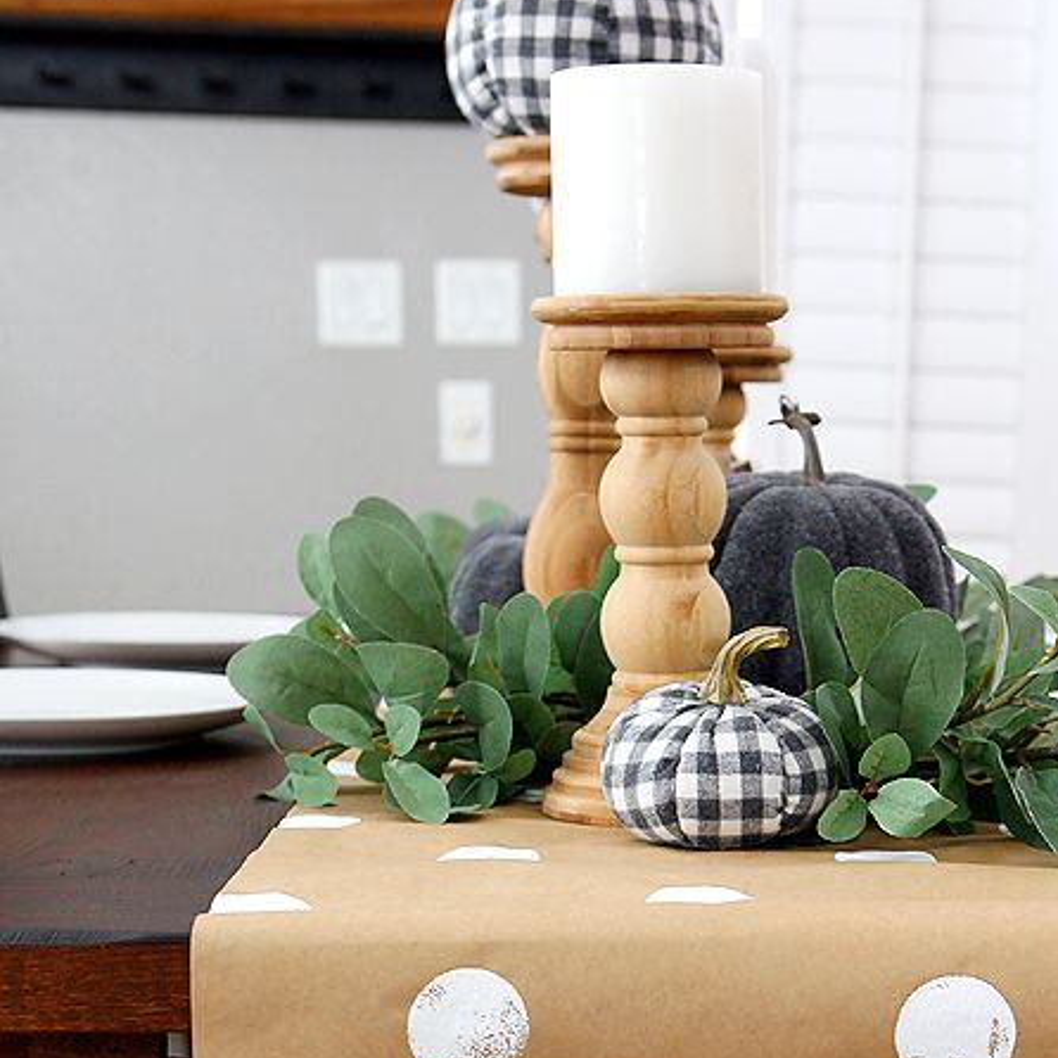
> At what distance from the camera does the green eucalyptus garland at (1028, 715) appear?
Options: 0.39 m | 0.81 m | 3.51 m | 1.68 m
1.68 m
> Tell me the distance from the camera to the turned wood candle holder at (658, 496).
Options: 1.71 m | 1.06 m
1.71 m
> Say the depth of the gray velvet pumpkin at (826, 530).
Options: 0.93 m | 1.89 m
1.89 m
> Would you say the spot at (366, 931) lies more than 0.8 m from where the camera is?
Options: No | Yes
Yes
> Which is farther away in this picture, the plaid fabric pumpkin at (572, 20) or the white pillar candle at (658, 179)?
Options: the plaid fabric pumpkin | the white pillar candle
the plaid fabric pumpkin
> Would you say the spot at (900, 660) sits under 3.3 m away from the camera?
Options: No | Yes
Yes
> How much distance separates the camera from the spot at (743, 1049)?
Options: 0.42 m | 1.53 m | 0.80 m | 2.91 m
1.53 m
